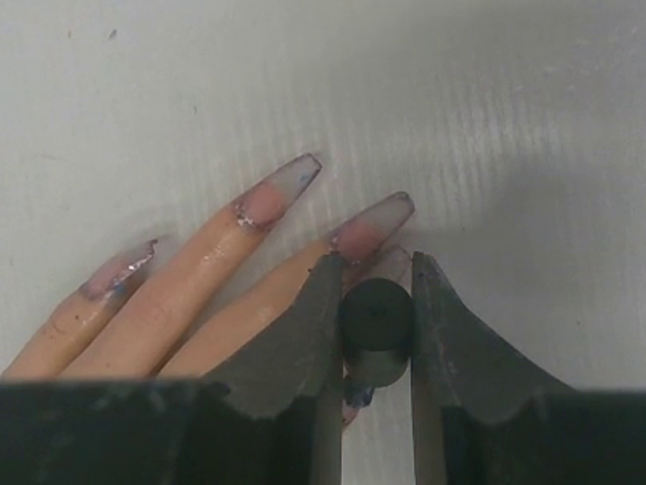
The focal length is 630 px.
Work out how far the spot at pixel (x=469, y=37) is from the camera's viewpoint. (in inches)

5.7

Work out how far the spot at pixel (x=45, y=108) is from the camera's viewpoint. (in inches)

8.0

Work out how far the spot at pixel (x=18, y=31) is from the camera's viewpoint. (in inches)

8.0

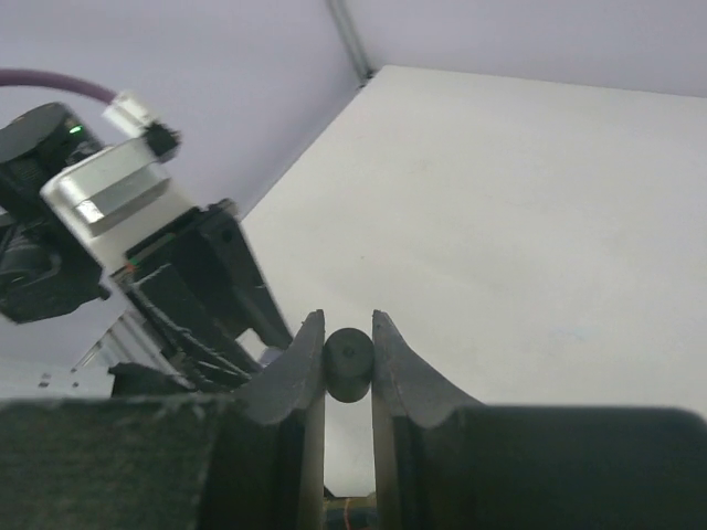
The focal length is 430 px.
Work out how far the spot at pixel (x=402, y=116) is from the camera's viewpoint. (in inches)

32.4

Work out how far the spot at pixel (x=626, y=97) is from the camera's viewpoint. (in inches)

25.1

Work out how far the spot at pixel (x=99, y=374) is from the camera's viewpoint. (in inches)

19.3

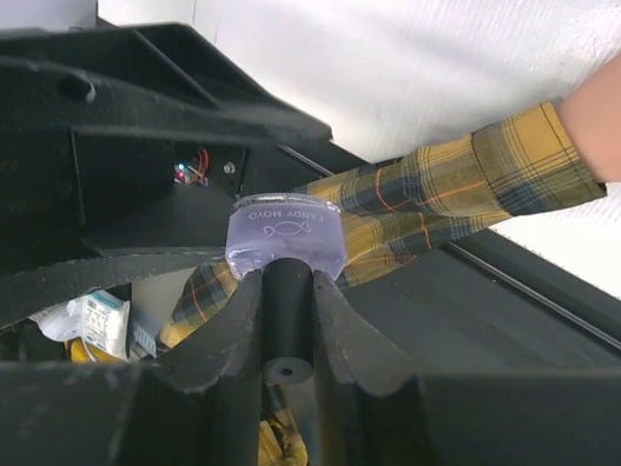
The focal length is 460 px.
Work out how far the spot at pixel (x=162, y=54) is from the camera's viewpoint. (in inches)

6.4

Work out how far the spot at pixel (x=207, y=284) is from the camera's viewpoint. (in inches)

19.9

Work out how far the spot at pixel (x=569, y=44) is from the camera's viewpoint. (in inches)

12.1

